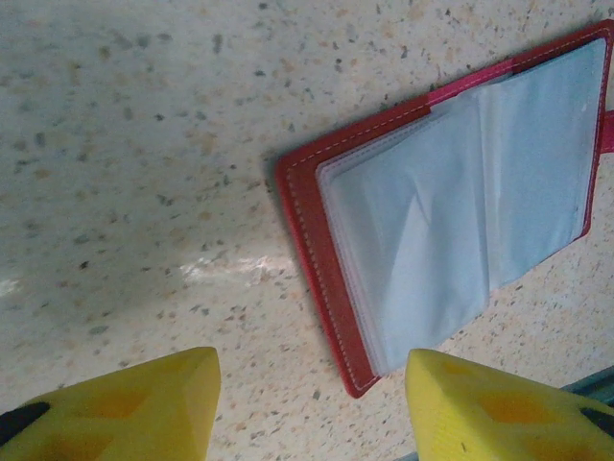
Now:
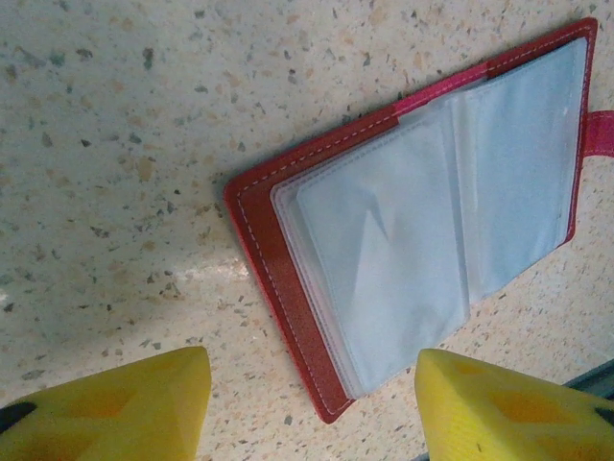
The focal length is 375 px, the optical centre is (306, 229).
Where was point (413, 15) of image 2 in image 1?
[447, 13]
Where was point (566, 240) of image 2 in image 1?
[581, 235]
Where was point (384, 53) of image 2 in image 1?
[419, 47]
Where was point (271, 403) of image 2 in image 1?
[302, 377]
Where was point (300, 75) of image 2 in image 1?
[345, 64]
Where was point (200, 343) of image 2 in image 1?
[243, 312]
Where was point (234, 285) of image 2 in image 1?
[276, 258]
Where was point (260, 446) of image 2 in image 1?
[290, 418]
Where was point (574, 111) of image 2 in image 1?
[592, 109]
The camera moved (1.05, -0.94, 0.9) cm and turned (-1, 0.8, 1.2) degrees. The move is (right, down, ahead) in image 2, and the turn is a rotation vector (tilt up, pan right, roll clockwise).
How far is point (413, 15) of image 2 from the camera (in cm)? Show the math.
In image 1: (447, 13)
Lens distortion: small
Corrected for the turn = (447, 13) rotated by (1, -0.8, -1.2) degrees = (438, 2)
Parallax in x = 438 - 413 = 25 px
Pixels from centre = 438 - 306 = 132 px
Depth = (focal length × move right - pixels from centre × move ahead) / parallax = (375 × 1.05 - 132 × 0.9) / 25 = (393.75 - 118.8) / 25 = 274.95 / 25 = 11.0 cm
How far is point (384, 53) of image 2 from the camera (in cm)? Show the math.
In image 1: (419, 47)
Lens distortion: small
Corrected for the turn = (419, 47) rotated by (1, -0.8, -1.2) degrees = (410, 37)
Parallax in x = 410 - 384 = 26 px
Pixels from centre = 410 - 306 = 104 px
Depth = (focal length × move right - pixels from centre × move ahead) / parallax = (375 × 1.05 - 104 × 0.9) / 26 = (393.75 - 93.6) / 26 = 300.15 / 26 = 11.5 cm
